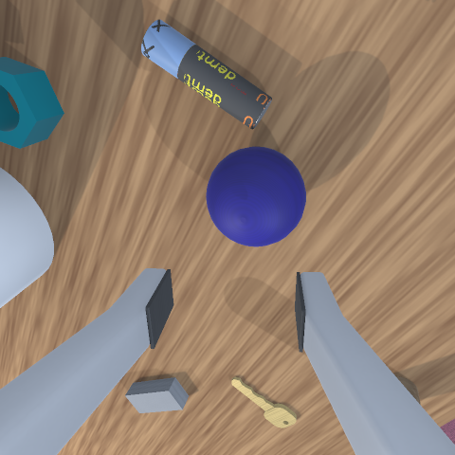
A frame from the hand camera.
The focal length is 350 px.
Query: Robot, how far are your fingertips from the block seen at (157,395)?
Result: approx. 18.0 cm
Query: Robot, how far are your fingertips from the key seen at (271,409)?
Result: approx. 16.8 cm
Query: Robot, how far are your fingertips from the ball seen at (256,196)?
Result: approx. 3.4 cm
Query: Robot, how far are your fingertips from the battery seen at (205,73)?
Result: approx. 7.9 cm
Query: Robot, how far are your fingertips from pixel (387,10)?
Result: approx. 10.6 cm
